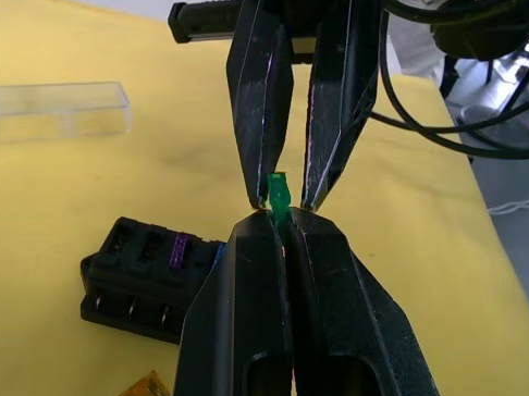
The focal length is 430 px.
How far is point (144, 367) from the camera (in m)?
0.18
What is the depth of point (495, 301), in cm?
25.1
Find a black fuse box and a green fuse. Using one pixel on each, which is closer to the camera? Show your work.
Black fuse box: at (143, 280), depth ≈ 18.3 cm
Green fuse: at (278, 198), depth ≈ 9.2 cm
Comparison: 9.2 < 18.3
Closer: green fuse
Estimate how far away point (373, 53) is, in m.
0.11
